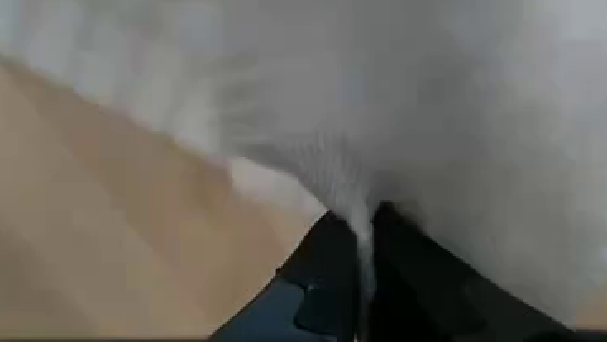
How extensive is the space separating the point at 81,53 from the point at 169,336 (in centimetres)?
11.6

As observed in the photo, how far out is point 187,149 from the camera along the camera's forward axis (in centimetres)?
18.9

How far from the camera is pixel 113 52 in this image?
179 millimetres

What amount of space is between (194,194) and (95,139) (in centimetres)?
4.0

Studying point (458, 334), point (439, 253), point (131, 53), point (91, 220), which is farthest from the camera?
point (91, 220)

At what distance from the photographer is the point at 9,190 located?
20.5 centimetres

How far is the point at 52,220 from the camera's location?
0.682 ft

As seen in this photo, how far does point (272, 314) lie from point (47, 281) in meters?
0.188

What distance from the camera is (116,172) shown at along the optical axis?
19.6 centimetres

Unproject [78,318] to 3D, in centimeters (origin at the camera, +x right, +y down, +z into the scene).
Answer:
(-9.3, 6.0, 22.5)

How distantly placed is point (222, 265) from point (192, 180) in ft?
0.118

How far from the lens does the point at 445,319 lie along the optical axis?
0.062 meters

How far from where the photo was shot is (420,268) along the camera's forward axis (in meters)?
0.076

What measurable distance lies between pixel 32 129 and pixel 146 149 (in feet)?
0.141

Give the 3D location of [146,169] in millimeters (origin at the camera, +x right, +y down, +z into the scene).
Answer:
(-57, -1, 195)

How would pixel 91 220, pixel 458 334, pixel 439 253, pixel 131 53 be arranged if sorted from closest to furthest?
pixel 458 334
pixel 439 253
pixel 131 53
pixel 91 220

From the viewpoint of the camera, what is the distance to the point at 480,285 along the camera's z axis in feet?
0.232

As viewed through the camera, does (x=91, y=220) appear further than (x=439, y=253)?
Yes

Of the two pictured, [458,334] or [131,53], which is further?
[131,53]

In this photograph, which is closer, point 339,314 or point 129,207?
point 339,314

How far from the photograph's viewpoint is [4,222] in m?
0.211

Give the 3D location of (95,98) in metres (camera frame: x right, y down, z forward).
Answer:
(-0.073, -0.026, 0.187)
